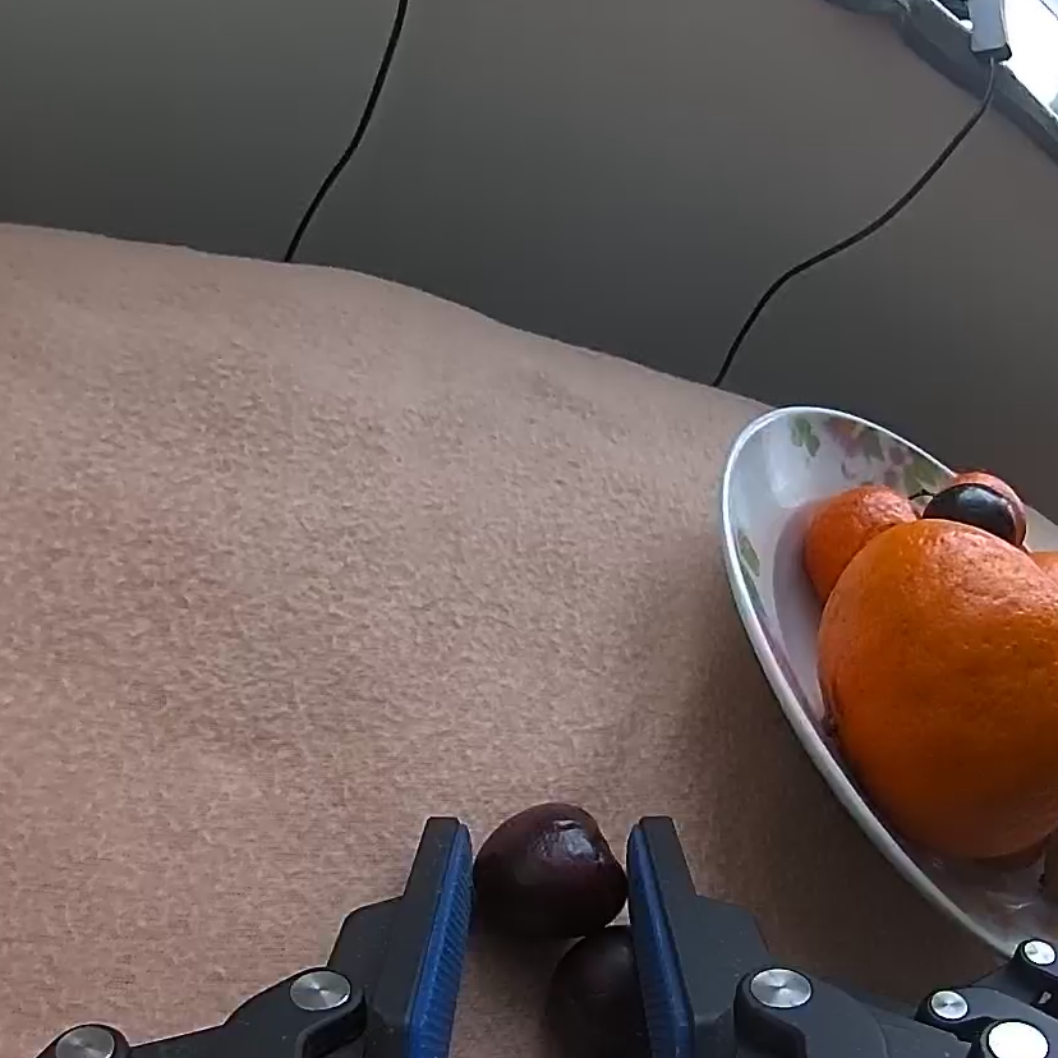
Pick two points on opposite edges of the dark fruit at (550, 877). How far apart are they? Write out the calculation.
Real size ≈ 2.2 cm
Endpoints: (550, 804), (550, 938)
Size in pixels = 938 - 804 = 134 px
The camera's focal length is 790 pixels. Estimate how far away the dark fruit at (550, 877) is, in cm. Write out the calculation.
Distance = focal length × real size / size in pixels = 790 × 2.2 / 134 = 13.0 cm
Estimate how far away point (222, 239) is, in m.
0.309
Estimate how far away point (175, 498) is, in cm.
14.3
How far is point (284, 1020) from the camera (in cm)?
7.3
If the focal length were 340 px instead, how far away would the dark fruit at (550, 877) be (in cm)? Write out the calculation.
Distance = focal length × real size / size in pixels = 340 × 2.2 / 134 = 5.6 cm
